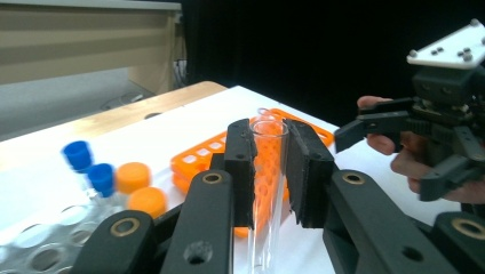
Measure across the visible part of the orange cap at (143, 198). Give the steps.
Real size ≈ 2.1 cm
Edge pixels: (131, 194), (166, 207)
Size in the image = sqrt((166 - 131)^2 + (207 - 194)^2) = 37 px
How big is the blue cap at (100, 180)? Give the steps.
Real size ≈ 2.0 cm
Edge pixels: (99, 165), (102, 195)
Size in the image = sqrt((102 - 99)^2 + (195 - 165)^2) = 30 px
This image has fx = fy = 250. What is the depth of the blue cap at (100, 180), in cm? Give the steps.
Depth = focal length * real size / size in the image = 250 * 2.0 / 30 = 16.7 cm
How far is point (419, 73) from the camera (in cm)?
22.9
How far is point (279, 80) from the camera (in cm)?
127.4
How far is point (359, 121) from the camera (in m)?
0.268
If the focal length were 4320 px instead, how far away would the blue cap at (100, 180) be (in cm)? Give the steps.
Depth = focal length * real size / size in the image = 4320 * 2.0 / 30 = 288.0 cm
